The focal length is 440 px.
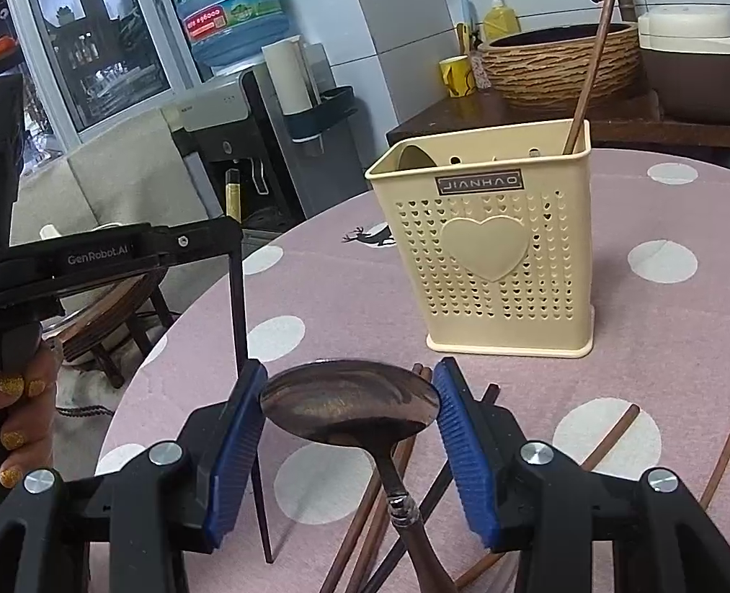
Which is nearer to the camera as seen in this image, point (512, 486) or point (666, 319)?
point (512, 486)

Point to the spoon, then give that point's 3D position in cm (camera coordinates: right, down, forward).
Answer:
(349, 404), at (-0.4, 2.8, 11.4)

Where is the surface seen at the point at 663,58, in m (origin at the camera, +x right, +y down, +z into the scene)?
(0.484, -0.364, 0.511)

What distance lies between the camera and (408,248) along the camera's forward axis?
0.991 feet

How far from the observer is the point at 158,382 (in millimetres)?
428

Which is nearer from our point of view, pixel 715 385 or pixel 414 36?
pixel 715 385

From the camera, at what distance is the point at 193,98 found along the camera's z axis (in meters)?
0.97

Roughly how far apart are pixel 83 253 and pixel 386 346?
0.28 m

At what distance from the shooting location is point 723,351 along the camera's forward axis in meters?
0.24

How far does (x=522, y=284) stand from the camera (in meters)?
0.28

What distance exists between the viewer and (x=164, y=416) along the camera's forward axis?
14.99 inches

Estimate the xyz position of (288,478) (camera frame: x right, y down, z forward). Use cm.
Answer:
(-5.2, 12.8, 29.0)

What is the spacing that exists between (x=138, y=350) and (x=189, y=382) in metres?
0.35

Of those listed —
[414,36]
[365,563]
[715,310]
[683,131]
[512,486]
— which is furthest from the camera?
[414,36]

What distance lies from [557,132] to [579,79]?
571mm

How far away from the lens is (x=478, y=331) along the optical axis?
0.33m

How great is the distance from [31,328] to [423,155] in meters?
0.28

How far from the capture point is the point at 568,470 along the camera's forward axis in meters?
0.07
